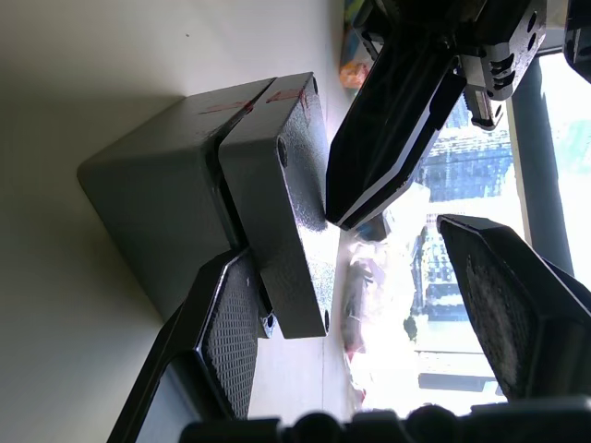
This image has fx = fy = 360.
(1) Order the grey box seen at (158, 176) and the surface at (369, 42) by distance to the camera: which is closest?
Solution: The grey box seen at (158, 176) is closest.
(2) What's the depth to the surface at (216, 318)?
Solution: Roughly 6.7 cm from the viewpoint.
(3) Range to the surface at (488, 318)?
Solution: That's 7.7 cm.
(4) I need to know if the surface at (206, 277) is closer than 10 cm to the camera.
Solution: Yep.
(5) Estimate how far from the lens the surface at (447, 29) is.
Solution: Roughly 11.5 cm.
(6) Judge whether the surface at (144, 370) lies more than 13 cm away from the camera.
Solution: Nope.
